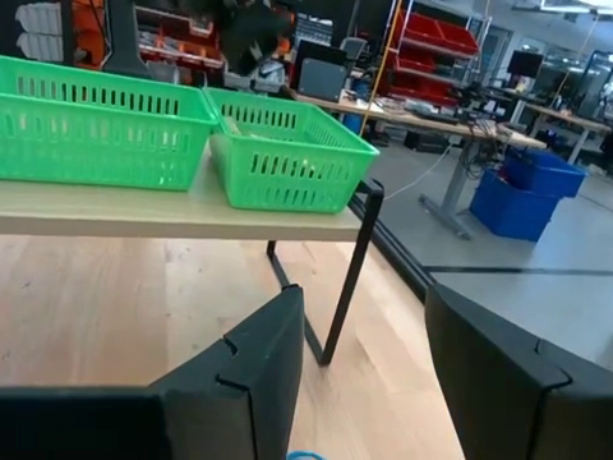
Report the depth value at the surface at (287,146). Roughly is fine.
About 28 cm.
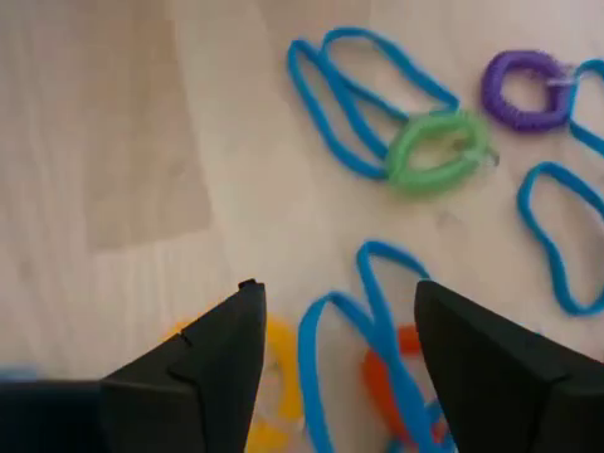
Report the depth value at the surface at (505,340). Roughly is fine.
About 7 cm.
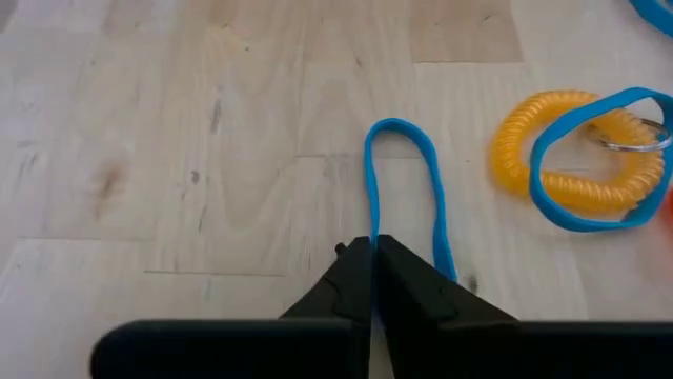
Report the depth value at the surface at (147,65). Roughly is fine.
About 13 cm.
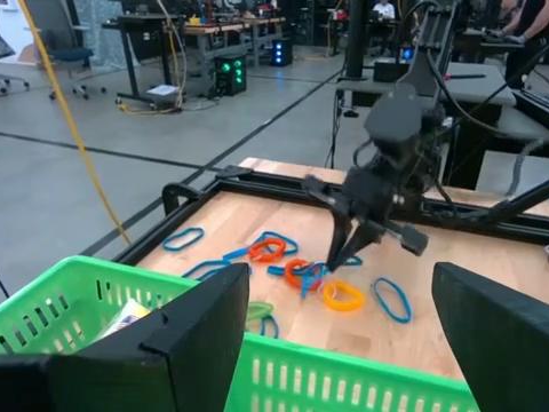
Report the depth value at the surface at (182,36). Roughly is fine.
About 435 cm.
